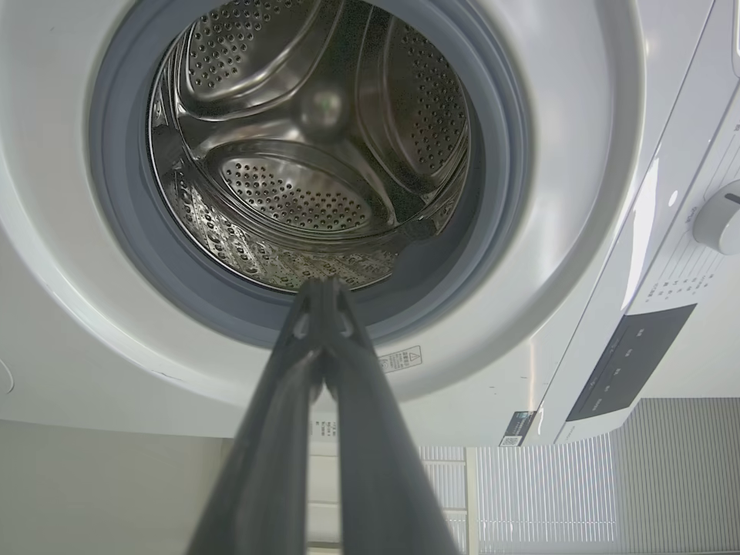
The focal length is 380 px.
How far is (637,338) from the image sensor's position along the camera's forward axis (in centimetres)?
39.0

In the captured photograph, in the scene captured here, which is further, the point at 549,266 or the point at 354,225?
the point at 354,225

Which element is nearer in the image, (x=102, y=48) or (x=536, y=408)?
(x=102, y=48)

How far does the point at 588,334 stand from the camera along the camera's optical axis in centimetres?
37.4

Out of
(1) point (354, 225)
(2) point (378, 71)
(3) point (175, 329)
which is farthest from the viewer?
(1) point (354, 225)

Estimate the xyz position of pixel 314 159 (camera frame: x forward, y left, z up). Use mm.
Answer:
(666, 99, 209)

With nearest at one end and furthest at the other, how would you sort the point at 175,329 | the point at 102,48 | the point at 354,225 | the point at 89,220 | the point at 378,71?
the point at 102,48, the point at 89,220, the point at 175,329, the point at 378,71, the point at 354,225

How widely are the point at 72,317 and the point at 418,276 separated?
1.118 ft

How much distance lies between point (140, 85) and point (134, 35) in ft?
0.106

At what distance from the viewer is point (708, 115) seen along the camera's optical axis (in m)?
0.271

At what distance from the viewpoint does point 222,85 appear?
0.592m

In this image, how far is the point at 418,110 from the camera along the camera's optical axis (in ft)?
2.015

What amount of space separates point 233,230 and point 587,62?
0.569 meters

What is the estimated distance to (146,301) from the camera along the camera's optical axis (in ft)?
1.166

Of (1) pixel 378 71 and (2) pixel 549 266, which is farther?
(1) pixel 378 71

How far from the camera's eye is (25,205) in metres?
0.290

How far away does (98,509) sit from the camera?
0.730 m

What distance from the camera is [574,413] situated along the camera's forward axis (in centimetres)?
44.5

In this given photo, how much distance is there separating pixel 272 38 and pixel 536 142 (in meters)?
0.471

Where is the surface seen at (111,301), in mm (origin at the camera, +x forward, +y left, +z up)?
(354, 257, -25)

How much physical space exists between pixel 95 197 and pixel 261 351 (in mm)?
213

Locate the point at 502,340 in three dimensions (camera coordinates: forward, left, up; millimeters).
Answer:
(382, -126, -60)
